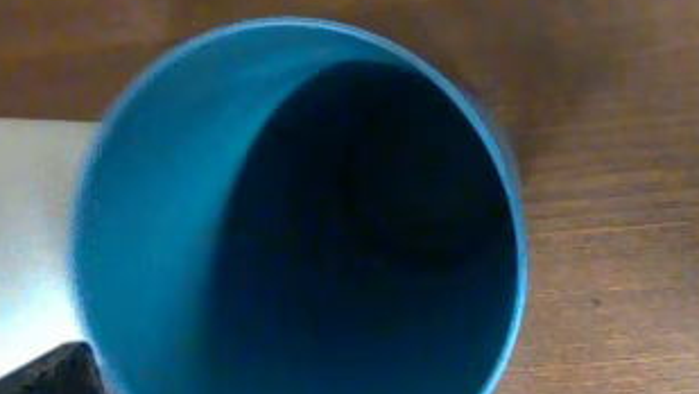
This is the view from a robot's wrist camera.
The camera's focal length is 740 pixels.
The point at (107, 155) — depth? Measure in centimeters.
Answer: roughly 15.7 centimeters
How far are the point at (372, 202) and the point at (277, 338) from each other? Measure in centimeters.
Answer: roughly 11.3 centimeters
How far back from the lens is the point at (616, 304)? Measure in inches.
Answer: roughly 11.4 inches
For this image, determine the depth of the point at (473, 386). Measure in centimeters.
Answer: roughly 14.8 centimeters
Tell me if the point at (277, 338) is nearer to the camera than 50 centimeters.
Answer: yes
